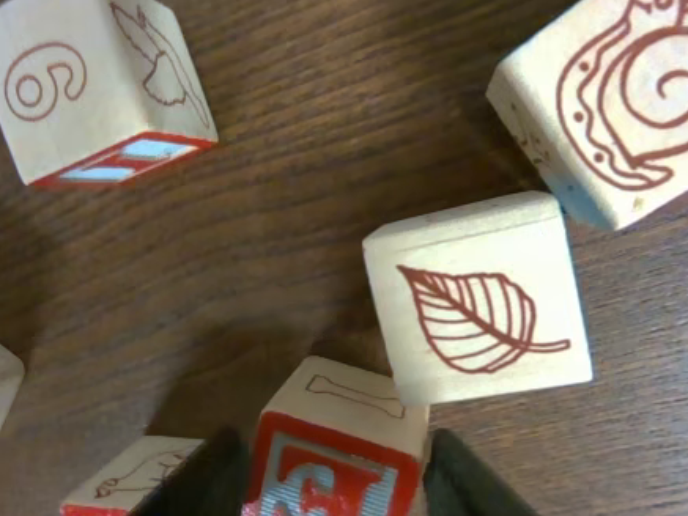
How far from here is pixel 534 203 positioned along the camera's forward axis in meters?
0.076

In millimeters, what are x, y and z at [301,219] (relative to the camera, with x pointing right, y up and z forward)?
(-10, 9, 115)

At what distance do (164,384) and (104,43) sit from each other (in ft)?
0.268

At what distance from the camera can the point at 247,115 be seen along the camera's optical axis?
11.5 cm

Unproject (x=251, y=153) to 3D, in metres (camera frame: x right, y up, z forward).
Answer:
(-0.021, 0.024, 0.116)

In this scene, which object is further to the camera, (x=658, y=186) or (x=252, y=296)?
(x=252, y=296)

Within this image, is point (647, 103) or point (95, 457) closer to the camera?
point (647, 103)

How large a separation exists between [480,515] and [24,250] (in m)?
0.128

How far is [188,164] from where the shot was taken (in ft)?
0.392

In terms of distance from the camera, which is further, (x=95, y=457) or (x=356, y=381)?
(x=95, y=457)

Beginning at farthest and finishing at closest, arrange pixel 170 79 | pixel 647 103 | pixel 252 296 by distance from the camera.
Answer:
pixel 252 296 → pixel 170 79 → pixel 647 103

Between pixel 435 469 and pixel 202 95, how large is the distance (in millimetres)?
89

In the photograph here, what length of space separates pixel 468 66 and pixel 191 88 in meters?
0.058

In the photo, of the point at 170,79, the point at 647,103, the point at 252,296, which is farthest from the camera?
the point at 252,296

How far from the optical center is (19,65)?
91mm

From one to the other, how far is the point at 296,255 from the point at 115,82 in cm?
5.1

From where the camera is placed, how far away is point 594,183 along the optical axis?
0.245 ft

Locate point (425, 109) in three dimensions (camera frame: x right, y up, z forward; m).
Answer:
(0.017, 0.031, 0.107)

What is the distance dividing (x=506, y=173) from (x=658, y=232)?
3.2 centimetres

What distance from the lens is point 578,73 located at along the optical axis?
73 mm

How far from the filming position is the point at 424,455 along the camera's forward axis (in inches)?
3.53

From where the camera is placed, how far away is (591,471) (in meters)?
0.111

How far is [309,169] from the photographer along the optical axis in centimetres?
11.4
